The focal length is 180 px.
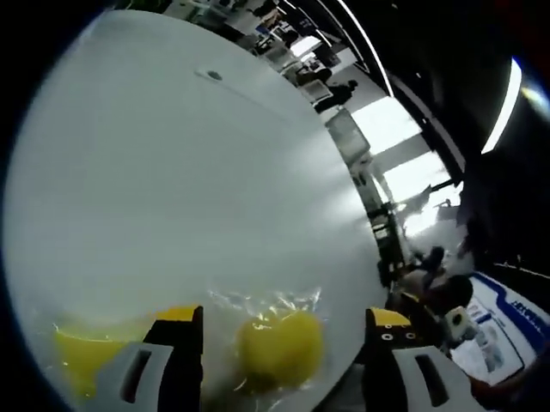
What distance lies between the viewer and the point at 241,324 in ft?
0.475

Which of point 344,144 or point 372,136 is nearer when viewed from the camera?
point 344,144

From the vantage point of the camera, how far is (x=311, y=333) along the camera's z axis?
14.7cm

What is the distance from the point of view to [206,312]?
127mm

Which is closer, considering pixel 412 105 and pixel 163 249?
pixel 163 249

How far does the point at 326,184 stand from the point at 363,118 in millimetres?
5463

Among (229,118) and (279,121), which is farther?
(279,121)

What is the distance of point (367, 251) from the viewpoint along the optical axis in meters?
0.531

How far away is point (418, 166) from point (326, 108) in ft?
9.121

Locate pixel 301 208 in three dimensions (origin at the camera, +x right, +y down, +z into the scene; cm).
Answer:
(2.8, -2.7, 30.6)

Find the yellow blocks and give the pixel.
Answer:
(278, 348)

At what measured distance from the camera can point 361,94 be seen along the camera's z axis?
4337mm

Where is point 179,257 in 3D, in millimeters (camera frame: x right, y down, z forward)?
(-85, 27, 128)

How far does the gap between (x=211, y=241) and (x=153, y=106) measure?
0.184 m

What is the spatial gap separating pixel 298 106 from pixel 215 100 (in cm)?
51.8

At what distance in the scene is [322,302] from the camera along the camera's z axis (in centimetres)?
25.3

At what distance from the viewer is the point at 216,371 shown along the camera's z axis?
0.347 ft

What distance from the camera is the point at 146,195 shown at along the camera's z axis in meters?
0.120
